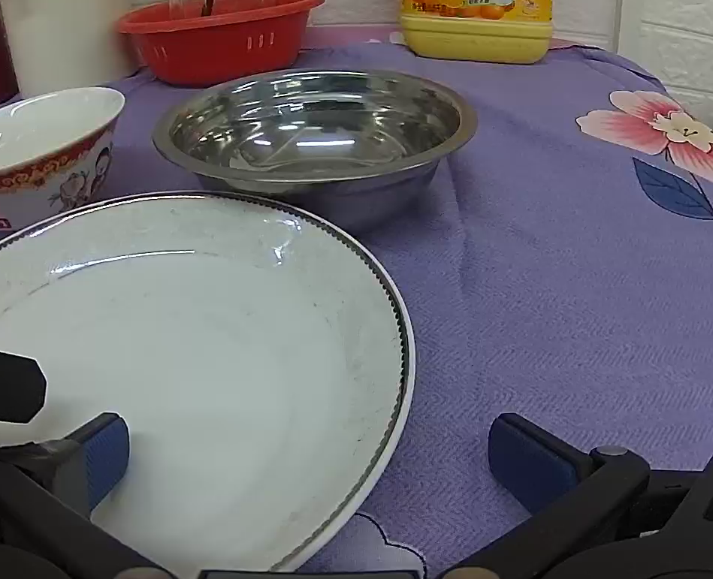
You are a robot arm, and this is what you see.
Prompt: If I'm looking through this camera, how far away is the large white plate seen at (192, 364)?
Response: About 17.4cm.

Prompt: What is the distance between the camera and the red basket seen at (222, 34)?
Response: About 39.2cm.

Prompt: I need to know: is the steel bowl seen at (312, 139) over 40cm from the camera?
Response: No.

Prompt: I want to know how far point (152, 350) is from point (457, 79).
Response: About 34.5cm.

